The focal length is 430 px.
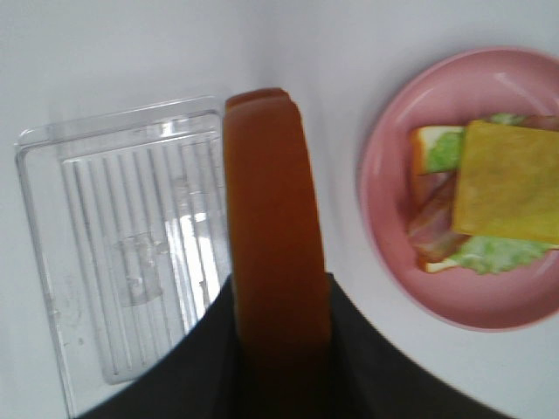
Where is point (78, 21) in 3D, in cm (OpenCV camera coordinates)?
(-14.6, -12.4, 31.8)

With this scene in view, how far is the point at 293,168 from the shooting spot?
0.268ft

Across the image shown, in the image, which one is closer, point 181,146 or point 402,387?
point 402,387

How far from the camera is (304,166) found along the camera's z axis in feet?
0.270

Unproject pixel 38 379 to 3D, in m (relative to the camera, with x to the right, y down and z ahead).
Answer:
(-0.178, 0.141, 0.324)

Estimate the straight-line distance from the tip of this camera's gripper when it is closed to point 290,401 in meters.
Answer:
0.044

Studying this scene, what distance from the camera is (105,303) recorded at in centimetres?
32.7

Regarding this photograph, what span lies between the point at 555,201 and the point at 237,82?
24.8 cm

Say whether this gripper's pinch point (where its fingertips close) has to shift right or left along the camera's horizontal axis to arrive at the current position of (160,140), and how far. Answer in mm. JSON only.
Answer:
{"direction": "left", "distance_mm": 89}

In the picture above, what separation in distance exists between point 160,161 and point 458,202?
0.720ft

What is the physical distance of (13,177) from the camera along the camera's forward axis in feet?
1.047

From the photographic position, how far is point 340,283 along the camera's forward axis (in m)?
0.343

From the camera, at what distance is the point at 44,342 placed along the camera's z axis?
0.324 meters

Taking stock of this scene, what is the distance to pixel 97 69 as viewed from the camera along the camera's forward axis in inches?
12.64

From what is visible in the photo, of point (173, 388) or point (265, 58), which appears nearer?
point (173, 388)

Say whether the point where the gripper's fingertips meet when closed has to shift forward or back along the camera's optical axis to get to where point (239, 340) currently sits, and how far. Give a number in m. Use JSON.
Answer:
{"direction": "back", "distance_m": 0.037}

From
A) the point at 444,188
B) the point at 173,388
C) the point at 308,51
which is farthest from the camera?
the point at 308,51

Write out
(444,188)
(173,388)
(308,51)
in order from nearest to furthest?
(173,388), (444,188), (308,51)

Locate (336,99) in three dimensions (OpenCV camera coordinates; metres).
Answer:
(0.046, -0.071, 0.334)

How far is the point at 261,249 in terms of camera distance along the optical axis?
0.078 meters

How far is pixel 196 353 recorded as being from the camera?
0.256 feet

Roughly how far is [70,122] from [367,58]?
0.750 ft

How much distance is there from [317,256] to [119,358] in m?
0.303

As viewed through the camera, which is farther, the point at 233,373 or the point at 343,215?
the point at 343,215

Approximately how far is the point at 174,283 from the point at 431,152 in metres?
0.216

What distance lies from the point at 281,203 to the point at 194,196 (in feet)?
0.848

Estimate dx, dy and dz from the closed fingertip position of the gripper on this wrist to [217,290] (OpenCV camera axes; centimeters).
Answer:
(-4.7, 4.5, 21.3)
